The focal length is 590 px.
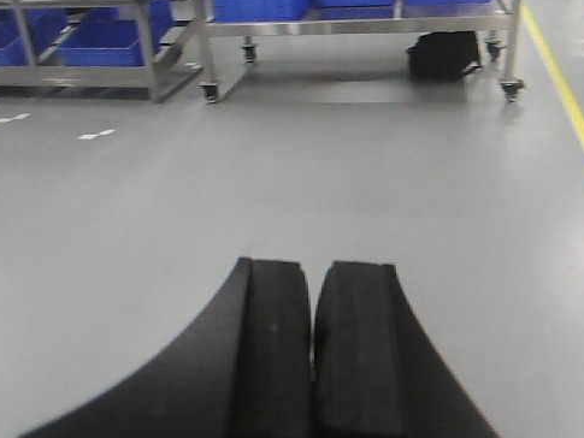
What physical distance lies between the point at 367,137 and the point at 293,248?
0.841 meters

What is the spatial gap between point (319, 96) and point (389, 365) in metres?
2.876

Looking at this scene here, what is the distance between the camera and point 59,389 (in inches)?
54.33

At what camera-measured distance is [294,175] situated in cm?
218.6

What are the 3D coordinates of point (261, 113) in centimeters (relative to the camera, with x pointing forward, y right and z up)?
(275.3, -13.7, 49.2)

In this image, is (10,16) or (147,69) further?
(10,16)

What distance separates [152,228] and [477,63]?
6.551ft

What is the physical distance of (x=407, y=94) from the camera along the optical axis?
2845 mm

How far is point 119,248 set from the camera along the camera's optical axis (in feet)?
6.101

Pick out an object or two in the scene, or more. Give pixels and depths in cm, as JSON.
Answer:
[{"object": "wheeled rack", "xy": [361, 24], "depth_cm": 267.5}]

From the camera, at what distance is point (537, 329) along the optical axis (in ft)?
4.620

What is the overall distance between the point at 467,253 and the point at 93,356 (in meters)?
1.017

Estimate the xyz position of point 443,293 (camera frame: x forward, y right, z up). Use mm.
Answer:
(1542, 389, -188)

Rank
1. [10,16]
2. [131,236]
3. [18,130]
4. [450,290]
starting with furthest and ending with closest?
[10,16], [18,130], [131,236], [450,290]

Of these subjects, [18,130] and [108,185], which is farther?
[18,130]

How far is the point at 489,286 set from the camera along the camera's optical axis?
1549 millimetres

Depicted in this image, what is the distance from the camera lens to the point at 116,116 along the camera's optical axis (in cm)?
286.5

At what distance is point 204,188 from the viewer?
2.145m
